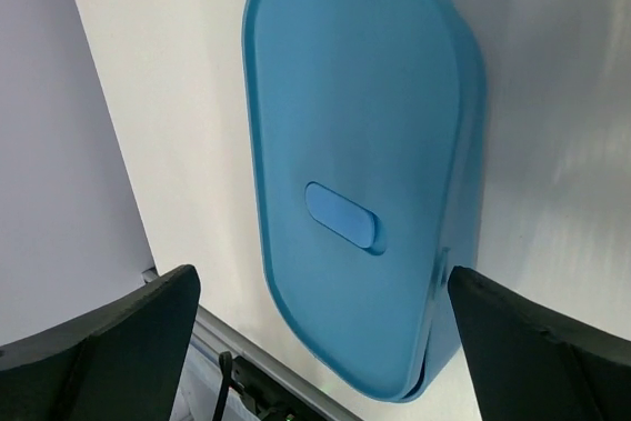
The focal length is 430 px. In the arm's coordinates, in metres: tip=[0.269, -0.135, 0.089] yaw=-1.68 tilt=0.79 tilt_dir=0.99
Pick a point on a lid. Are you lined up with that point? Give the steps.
Lid: at (351, 42)
Going straight down, the gripper lands at: (380, 244)
Gap right in the image ~ -0.017 m
Gap up in the image ~ 0.072 m
Image right, in the arm's axes = (cos(yaw), sin(yaw)) = (cos(-1.68), sin(-1.68)) = (-0.109, -0.994)
Image up, in the arm's axes = (-sin(yaw), cos(yaw)) = (0.994, -0.109)
Move = gap right * image right + gap up * image up = -0.017 * (-0.109, -0.994) + 0.072 * (0.994, -0.109) = (0.073, 0.009) m
Target = tip + move = (0.269, -0.135) + (0.073, 0.009) = (0.342, -0.126) m
Length of the move = sqrt(0.073**2 + 0.009**2) = 0.074 m
Lined up (within 0.02 m)? 0.074 >= 0.02, so no
